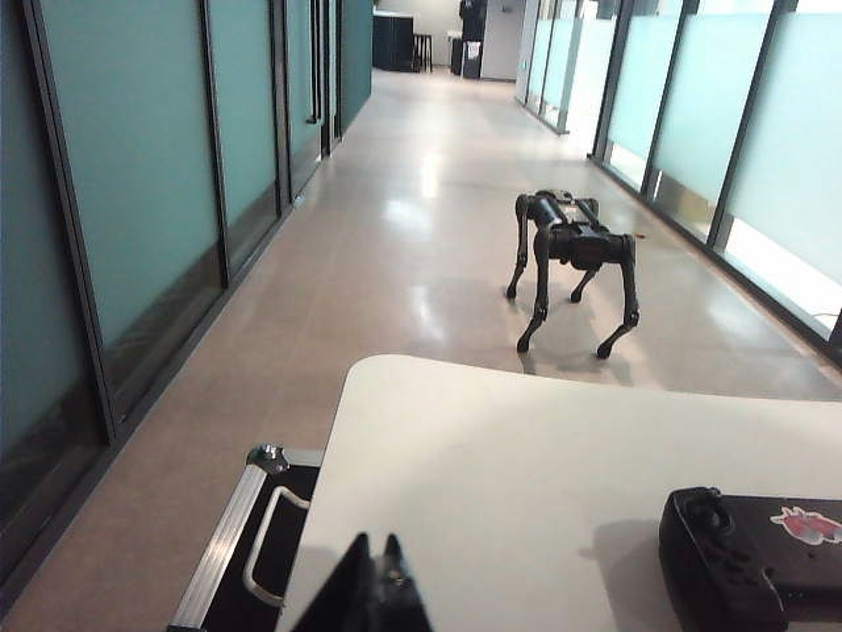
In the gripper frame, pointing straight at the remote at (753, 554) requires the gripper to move down.
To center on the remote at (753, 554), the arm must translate right.
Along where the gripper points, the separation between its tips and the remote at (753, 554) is 7 in.
